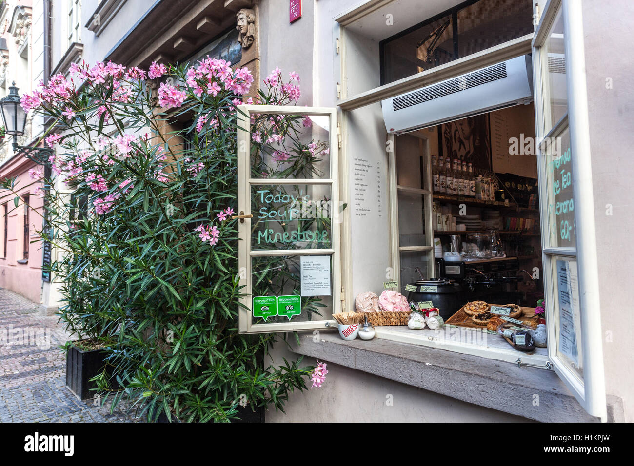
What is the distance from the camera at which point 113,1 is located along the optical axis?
6.71m

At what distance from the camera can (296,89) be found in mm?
3305

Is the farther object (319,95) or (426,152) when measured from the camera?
(426,152)

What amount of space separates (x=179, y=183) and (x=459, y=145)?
11.6 ft

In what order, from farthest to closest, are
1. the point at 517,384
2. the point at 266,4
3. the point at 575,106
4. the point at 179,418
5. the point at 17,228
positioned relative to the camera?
the point at 17,228
the point at 266,4
the point at 179,418
the point at 517,384
the point at 575,106

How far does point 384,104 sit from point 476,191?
2.36 m

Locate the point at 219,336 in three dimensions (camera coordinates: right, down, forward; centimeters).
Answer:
(-71, 76, 309)

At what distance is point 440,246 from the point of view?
4.19 metres

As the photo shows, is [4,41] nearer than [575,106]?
No

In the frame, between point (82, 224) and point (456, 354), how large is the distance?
3.15 m

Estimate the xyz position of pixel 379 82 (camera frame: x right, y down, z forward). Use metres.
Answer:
(0.52, -1.25, 3.51)

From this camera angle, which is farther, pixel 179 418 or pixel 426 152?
pixel 426 152

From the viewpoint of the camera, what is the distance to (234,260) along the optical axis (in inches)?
120

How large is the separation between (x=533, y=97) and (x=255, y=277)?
82.6 inches

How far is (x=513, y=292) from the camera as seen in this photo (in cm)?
462

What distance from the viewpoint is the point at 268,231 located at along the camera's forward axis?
9.93 ft

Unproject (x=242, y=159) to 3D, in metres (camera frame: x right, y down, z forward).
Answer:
(-0.51, -0.51, 2.91)

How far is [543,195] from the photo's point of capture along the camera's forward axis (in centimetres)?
209

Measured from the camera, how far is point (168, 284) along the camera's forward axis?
2.62 m

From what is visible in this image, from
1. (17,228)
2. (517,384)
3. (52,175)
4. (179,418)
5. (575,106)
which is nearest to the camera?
(575,106)

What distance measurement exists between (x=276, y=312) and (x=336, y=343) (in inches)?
18.6

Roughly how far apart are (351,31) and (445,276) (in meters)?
2.26

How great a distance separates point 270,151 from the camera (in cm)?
330
